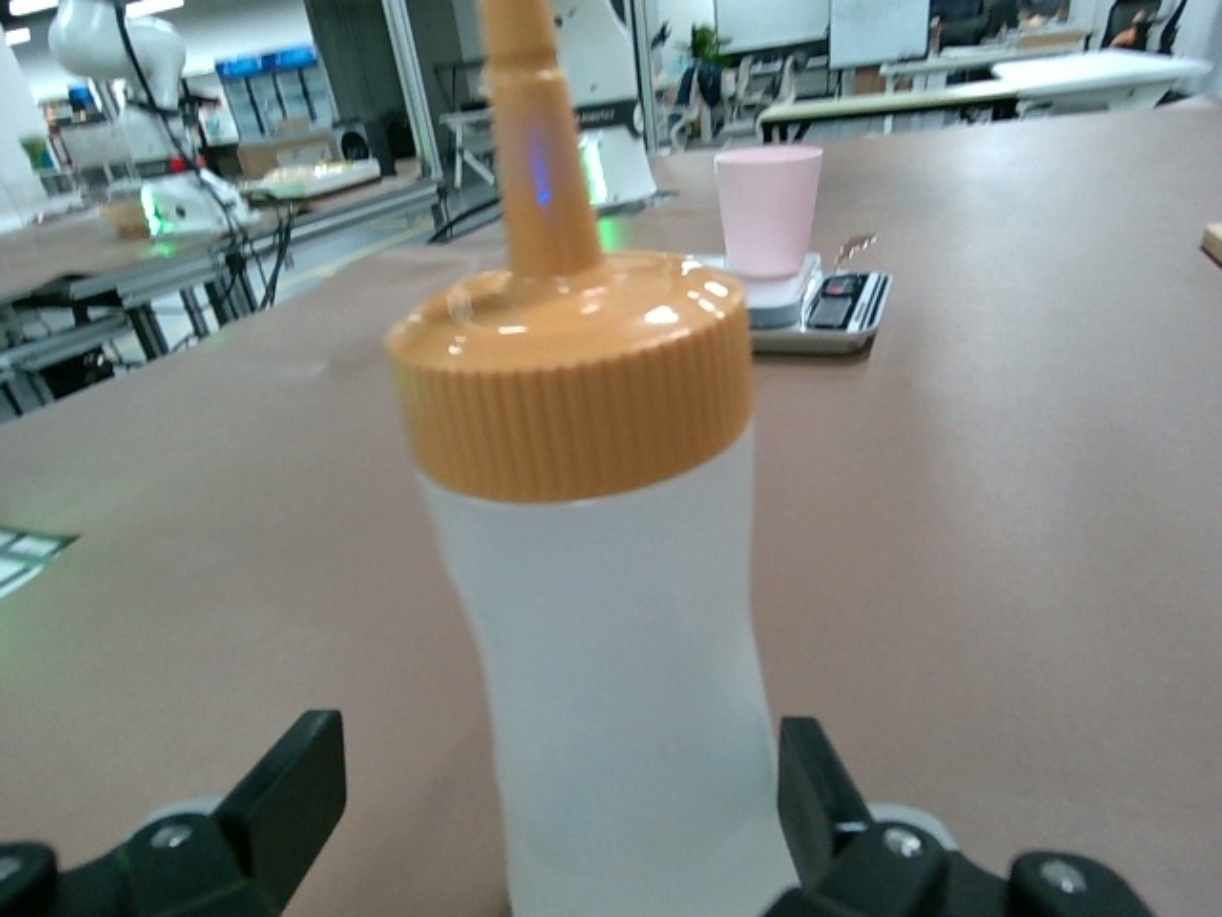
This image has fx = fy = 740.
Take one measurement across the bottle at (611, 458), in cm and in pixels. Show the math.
Physical size: about 4.6 cm
Edge pixels: (418, 475), (751, 446)
Size in pixels = sqrt((751 - 418)^2 + (475 - 446)^2) = 334 px
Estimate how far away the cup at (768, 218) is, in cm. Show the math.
Physical size: about 9.7 cm
Edge pixels: (768, 146), (768, 277)
Size in pixels = 277 - 146 = 131 px
Depth = focal length * physical size / size in pixels = 740 * 9.7 / 131 = 54.8 cm
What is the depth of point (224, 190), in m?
1.510
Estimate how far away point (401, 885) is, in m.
0.198
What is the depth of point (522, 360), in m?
0.085
